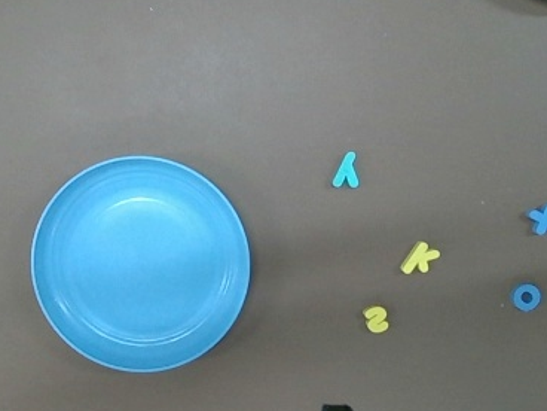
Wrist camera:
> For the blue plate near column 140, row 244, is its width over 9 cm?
Yes
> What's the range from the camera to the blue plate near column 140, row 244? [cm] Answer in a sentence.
The range from the camera to the blue plate near column 140, row 244 is 53.6 cm.
